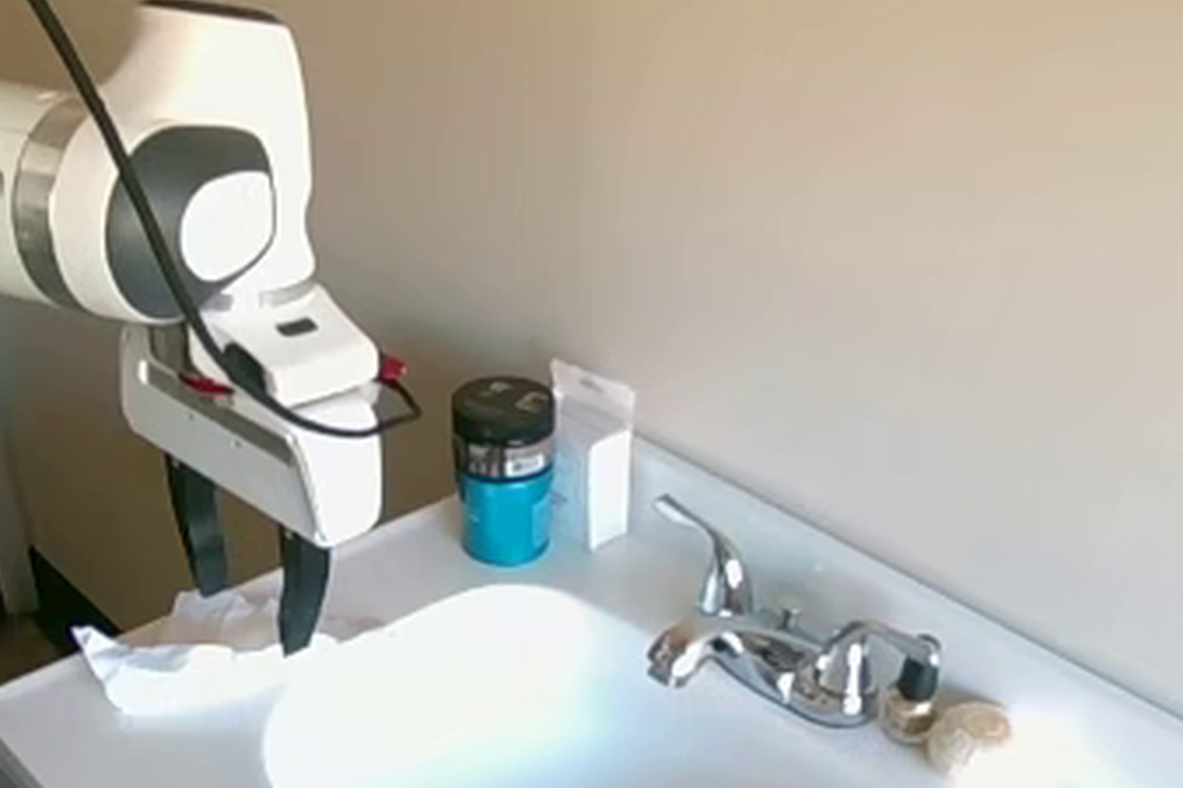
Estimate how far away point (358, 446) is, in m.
0.709
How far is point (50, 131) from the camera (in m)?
0.582
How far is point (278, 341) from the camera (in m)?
0.689
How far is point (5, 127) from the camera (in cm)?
58.8
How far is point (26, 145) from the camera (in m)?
0.582
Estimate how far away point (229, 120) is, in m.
0.628
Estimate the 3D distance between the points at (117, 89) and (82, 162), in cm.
4.9
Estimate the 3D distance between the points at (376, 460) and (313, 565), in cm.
8.6
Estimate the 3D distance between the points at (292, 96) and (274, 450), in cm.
17.6
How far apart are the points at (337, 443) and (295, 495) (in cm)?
4.2
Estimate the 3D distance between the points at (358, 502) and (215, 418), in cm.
10.3
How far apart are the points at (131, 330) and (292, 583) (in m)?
0.172
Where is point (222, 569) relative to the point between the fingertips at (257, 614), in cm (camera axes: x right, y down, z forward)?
-2.6, -2.8, 1.8
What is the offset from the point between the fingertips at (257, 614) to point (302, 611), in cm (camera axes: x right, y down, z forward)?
3.8, -0.3, -4.7
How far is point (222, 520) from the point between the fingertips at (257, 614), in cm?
6.1
